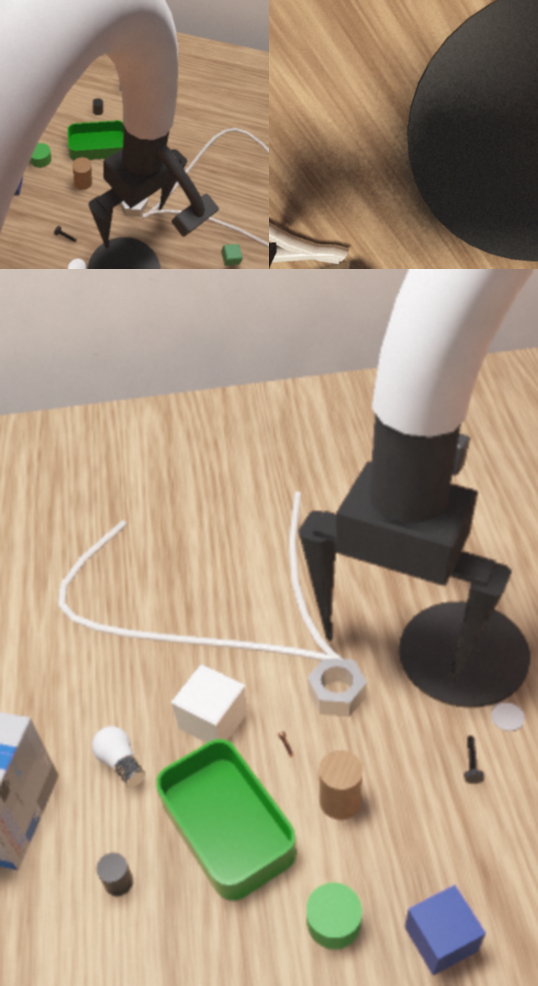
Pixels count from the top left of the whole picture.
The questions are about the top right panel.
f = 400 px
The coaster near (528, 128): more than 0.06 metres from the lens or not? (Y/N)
Y
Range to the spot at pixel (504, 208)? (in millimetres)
150 millimetres
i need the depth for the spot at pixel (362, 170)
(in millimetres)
148 millimetres
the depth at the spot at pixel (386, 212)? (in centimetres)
15.3 centimetres
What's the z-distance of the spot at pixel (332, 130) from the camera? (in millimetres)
143 millimetres
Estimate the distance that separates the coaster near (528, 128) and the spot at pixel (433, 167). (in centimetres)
3.6 centimetres
